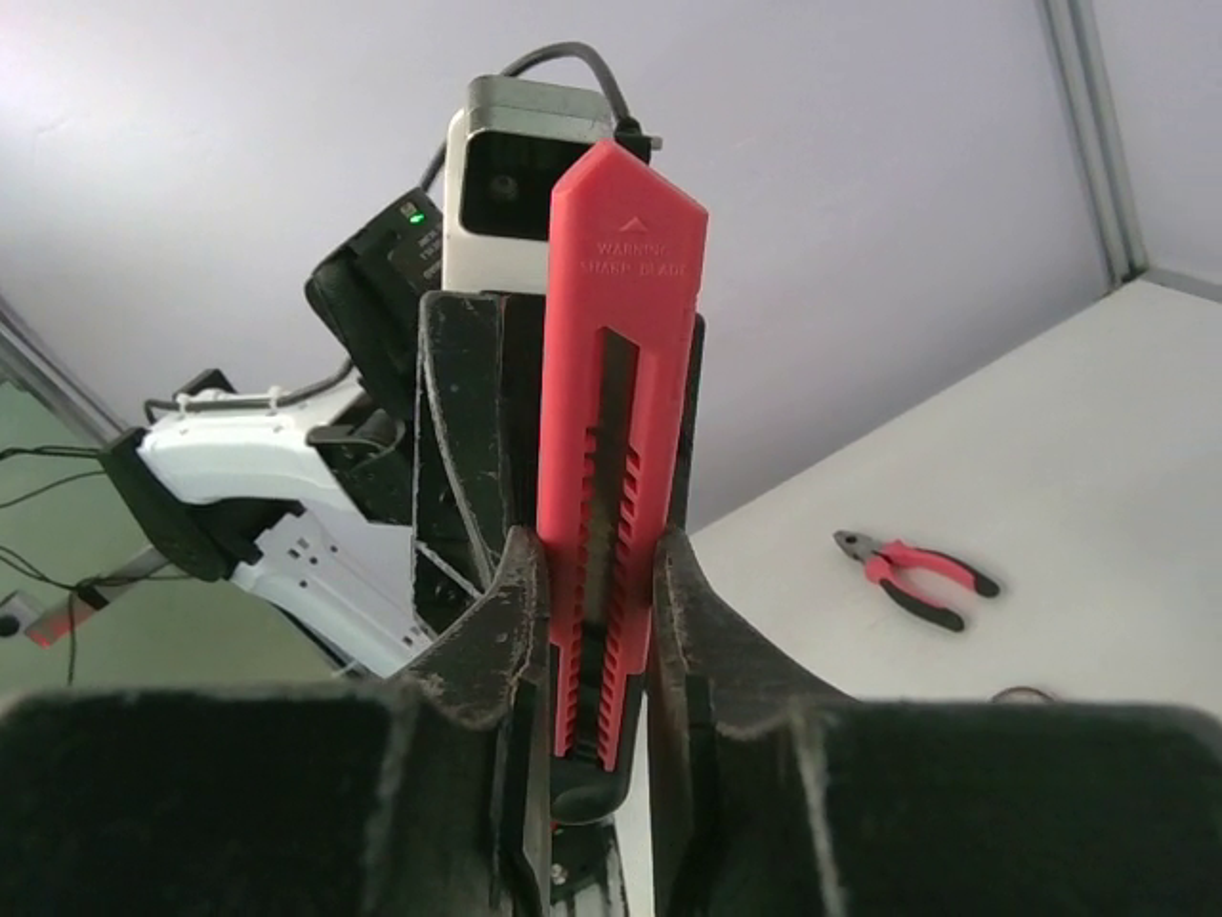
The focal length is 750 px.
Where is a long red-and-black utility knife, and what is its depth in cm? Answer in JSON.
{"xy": [625, 243], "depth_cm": 10.5}
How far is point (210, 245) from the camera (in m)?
0.691
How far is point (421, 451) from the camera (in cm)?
22.4
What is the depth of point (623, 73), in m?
0.683
